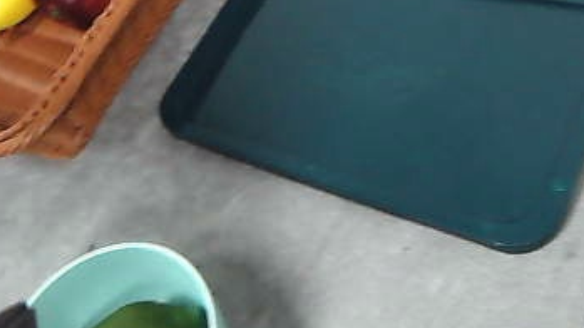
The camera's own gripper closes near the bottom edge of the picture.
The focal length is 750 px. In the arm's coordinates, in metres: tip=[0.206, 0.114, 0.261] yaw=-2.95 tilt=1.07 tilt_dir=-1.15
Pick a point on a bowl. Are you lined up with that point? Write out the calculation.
Bowl: pixel (101, 276)
Where the gripper would land if lowered vertically: below the image
Gap right in the image ≈ -0.190 m
Gap up in the image ≈ 0.130 m
Image right, in the arm's axes = (cos(yaw), sin(yaw)) = (cos(-2.95), sin(-2.95)) = (-0.982, -0.190)
Image up, in the arm's axes = (-sin(yaw), cos(yaw)) = (0.190, -0.982)
Move = gap right × image right + gap up × image up = -0.190 × (-0.982, -0.190) + 0.130 × (0.190, -0.982) = (0.211, -0.092) m
New position = tip + move = (0.206, 0.114) + (0.211, -0.092) = (0.417, 0.022) m
Distance to move = √(0.211² + (-0.092)²) = 0.230 m
Lined up (within 0.02 m)? 0.230 ≥ 0.02, so no
